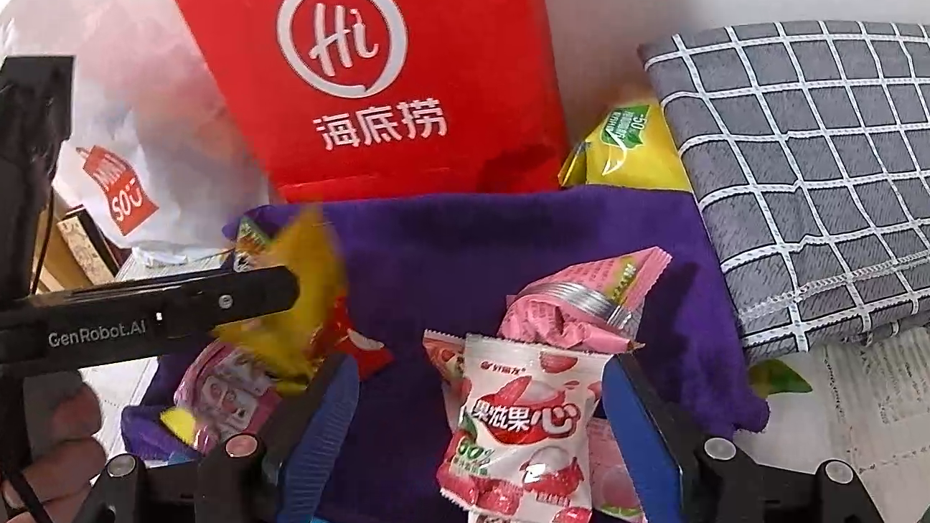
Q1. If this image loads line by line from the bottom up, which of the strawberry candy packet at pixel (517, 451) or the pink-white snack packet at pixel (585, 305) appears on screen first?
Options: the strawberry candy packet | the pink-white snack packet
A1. the strawberry candy packet

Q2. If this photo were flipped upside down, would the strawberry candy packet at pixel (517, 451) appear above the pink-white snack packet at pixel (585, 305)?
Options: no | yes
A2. yes

